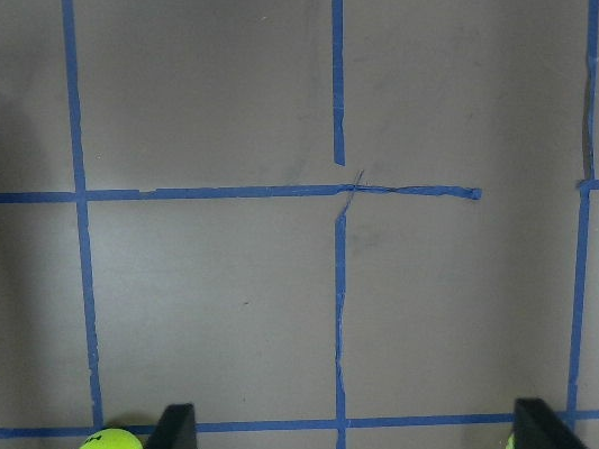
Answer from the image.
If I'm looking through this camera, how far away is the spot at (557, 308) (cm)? 51 centimetres
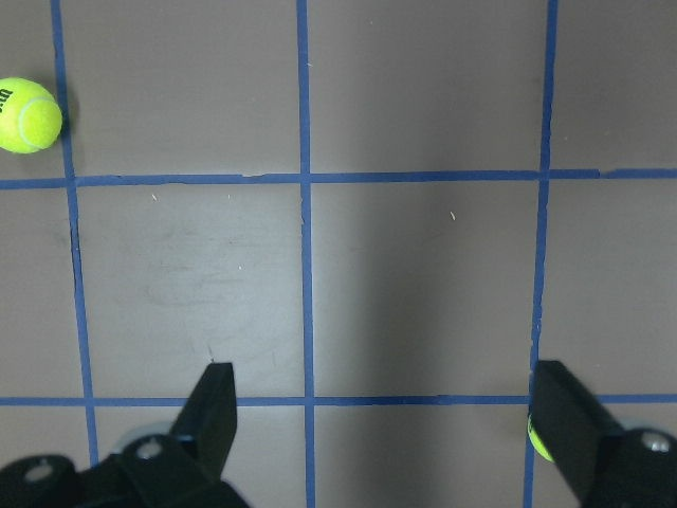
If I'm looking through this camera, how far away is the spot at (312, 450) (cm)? 54 centimetres
